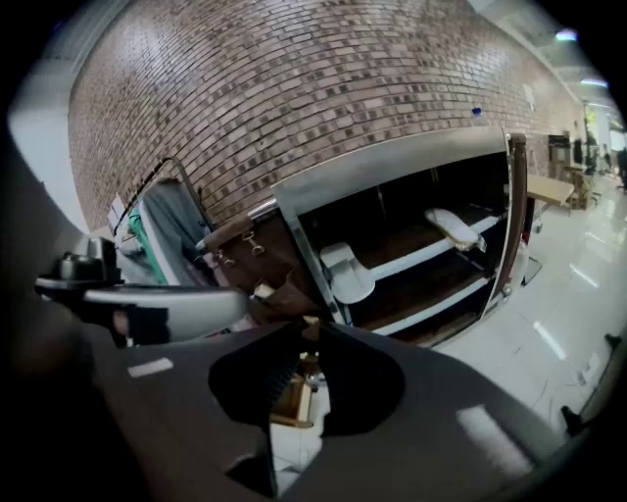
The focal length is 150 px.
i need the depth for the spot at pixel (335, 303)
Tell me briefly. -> That's 403 mm.
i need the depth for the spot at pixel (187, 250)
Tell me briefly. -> About 506 mm.
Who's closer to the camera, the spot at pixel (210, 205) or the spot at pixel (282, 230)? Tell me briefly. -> The spot at pixel (282, 230) is in front.
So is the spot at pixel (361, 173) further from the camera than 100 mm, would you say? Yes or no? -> Yes
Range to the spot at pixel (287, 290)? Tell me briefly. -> 360 mm.
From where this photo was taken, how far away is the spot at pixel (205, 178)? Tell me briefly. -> Roughly 713 mm.
